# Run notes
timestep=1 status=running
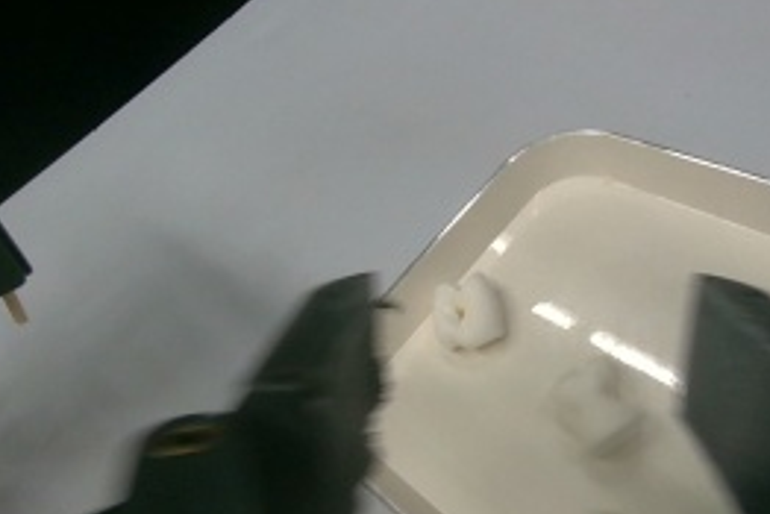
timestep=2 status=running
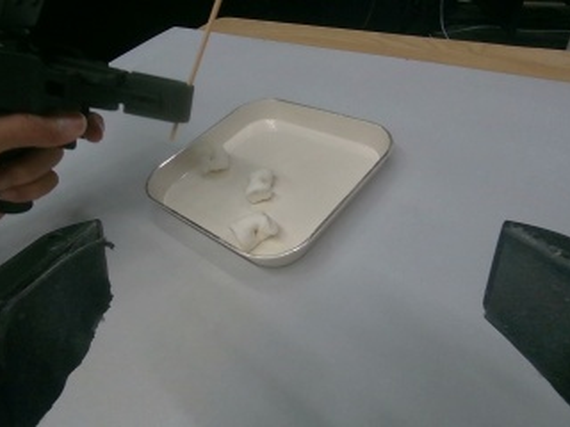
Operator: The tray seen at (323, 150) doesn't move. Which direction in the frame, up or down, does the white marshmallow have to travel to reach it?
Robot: up
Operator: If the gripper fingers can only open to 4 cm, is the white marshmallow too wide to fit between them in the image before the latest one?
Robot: no
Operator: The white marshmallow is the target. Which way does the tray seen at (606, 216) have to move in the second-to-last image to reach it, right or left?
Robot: left
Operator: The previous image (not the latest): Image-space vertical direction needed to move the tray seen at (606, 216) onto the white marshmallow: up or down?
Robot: down
